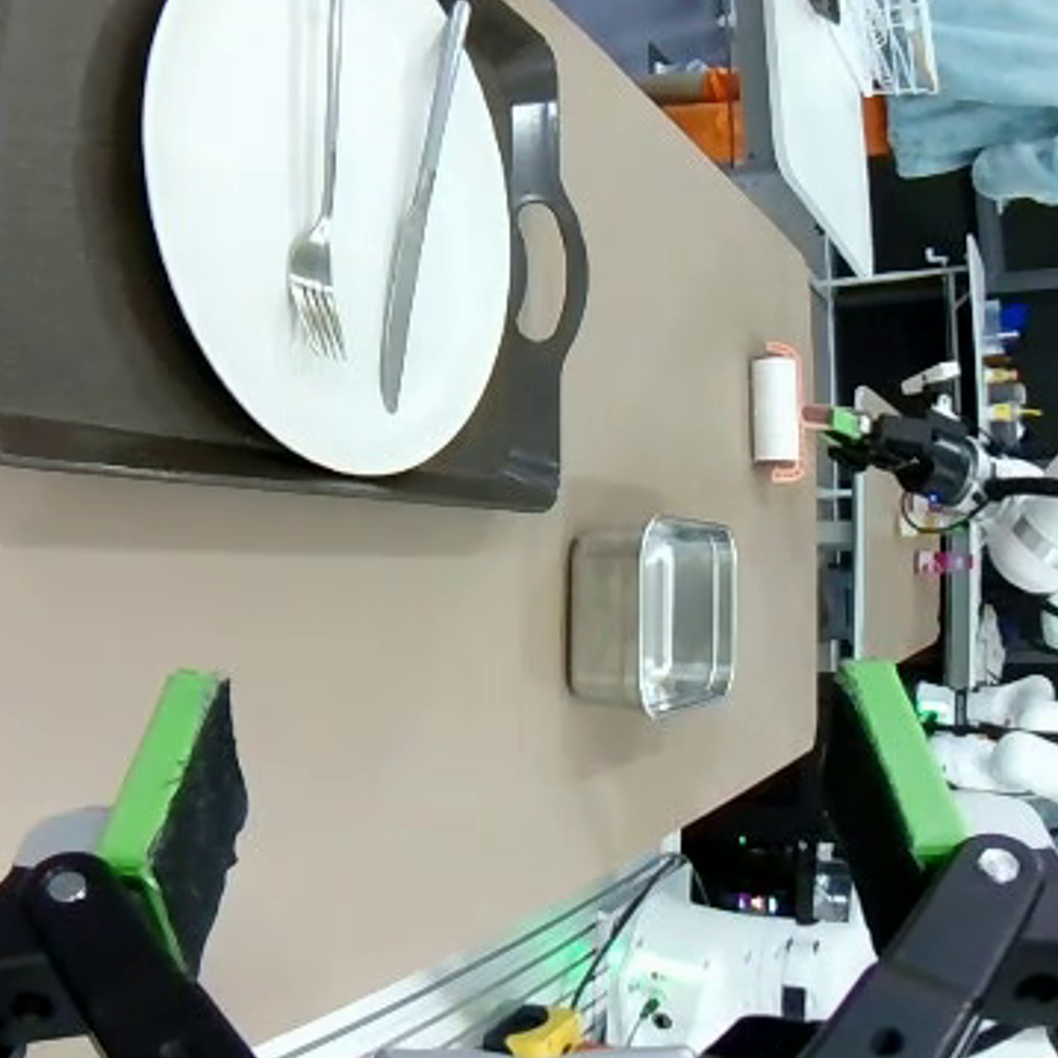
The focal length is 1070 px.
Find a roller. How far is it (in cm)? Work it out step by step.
Location: (779, 414)
Endpoints: (775, 343), (781, 481)
Size in pixels = sqrt((781 - 775)^2 + (481 - 343)^2) = 138 px
True size ≈ 14.4 cm
Depth = focal length * true size / size in pixels = 1070 * 14.4 / 138 = 111.7 cm
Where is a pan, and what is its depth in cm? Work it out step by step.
Location: (646, 611)
Endpoints: (651, 520), (651, 717)
Size in pixels = 717 - 520 = 197 px
True size ≈ 12.2 cm
Depth = focal length * true size / size in pixels = 1070 * 12.2 / 197 = 66.3 cm
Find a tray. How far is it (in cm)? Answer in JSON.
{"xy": [25, 116], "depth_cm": 33.1}
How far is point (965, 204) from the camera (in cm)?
467.6
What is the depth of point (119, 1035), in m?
0.079
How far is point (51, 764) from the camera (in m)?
0.326
